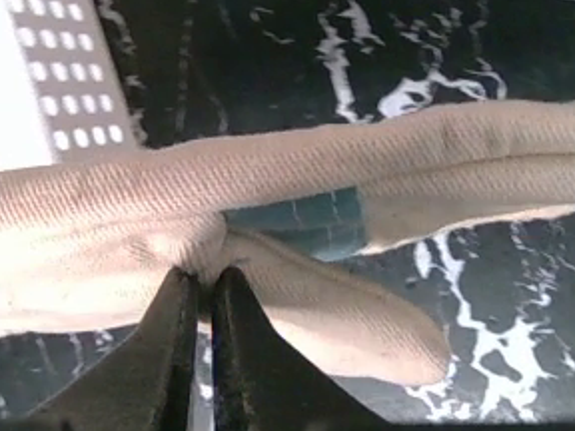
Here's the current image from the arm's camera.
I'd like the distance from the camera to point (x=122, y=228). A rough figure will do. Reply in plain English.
The range from the camera to point (x=122, y=228) is 130 mm.

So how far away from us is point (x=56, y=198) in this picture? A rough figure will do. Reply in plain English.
The camera is separated from point (x=56, y=198) by 128 mm.

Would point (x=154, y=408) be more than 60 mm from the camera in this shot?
yes

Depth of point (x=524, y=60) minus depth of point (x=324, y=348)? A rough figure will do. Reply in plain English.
The camera's distance to point (x=524, y=60) is greater than its distance to point (x=324, y=348) by 165 mm.

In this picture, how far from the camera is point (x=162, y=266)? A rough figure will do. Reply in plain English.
The distance between the camera and point (x=162, y=266) comes out to 141 mm.

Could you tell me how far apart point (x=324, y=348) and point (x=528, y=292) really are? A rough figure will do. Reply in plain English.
Measured in 3D, the distance from point (x=324, y=348) to point (x=528, y=292) is 200 mm.

